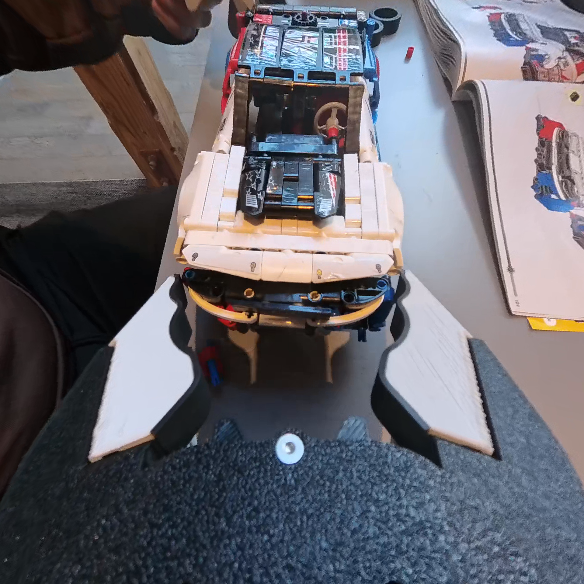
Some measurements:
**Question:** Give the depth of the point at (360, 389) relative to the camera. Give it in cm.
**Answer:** 15.9 cm

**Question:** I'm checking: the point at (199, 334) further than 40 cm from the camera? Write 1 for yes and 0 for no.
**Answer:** 0

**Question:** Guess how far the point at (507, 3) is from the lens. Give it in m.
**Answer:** 0.324 m

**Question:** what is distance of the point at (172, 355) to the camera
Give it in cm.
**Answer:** 7.8 cm

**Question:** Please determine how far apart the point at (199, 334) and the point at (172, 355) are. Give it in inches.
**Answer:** 4.0 in

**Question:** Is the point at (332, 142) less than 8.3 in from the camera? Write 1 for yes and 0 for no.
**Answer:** 1

